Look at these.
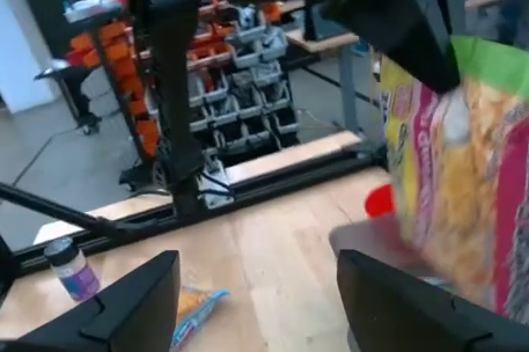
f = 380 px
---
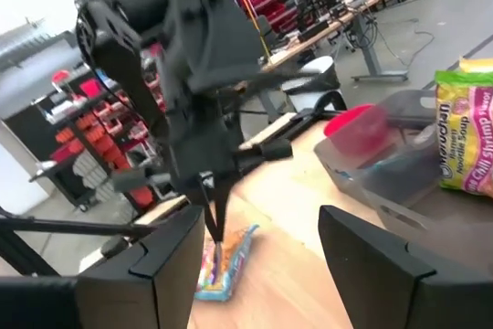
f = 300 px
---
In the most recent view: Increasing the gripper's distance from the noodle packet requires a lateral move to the left.
